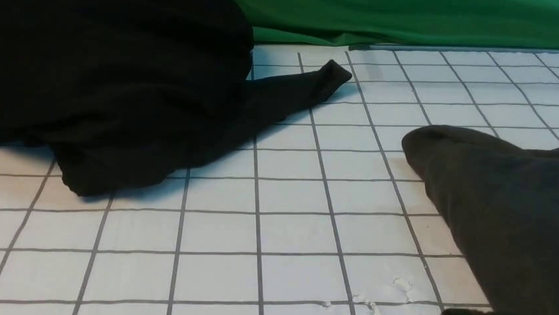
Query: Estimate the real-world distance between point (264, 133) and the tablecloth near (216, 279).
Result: 17.6 cm
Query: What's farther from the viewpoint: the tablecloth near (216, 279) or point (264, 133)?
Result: Point (264, 133)
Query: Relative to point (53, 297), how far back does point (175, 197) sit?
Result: 8.6 cm
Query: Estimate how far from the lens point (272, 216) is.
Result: 39.5 cm
